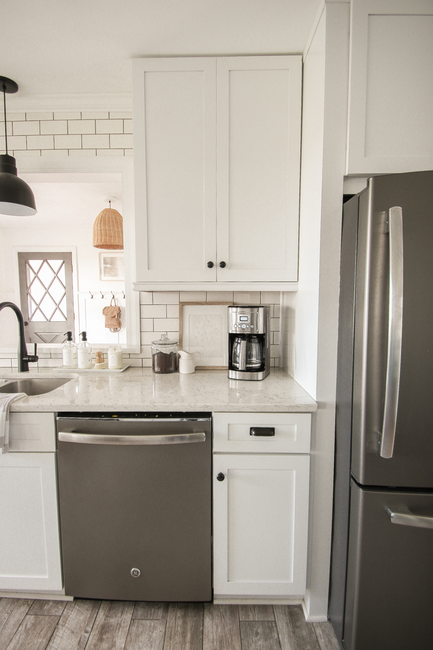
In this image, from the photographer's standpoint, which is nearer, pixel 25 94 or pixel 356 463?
pixel 356 463

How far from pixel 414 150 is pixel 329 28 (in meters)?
0.57

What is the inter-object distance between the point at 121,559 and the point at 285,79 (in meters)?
2.30

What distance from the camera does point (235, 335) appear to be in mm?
1613

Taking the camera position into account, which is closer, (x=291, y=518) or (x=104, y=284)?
(x=291, y=518)

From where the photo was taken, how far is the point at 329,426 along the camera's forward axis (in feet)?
4.10

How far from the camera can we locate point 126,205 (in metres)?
1.87

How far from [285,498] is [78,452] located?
89 cm

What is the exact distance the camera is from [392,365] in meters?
1.00

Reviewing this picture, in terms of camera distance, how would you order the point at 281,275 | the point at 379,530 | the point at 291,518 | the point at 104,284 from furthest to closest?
the point at 104,284
the point at 281,275
the point at 291,518
the point at 379,530

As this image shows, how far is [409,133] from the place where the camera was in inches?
46.1

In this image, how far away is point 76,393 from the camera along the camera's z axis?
1.42 meters

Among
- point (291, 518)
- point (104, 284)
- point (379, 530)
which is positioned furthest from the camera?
point (104, 284)

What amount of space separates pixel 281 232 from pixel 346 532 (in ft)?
4.31

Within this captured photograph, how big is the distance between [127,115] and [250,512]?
2.22m

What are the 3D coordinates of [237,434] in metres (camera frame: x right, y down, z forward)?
(0.09, 0.46, 1.26)

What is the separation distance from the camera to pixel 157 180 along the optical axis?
150 cm

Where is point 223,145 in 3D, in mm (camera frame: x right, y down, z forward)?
(35, -870, 1469)

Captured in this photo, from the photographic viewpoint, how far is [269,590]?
130cm

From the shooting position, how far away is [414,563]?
1.05 m

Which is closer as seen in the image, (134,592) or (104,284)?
(134,592)

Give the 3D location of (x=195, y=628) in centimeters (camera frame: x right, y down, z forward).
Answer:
(-9, 125, 125)

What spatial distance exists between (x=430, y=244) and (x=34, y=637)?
83.0 inches
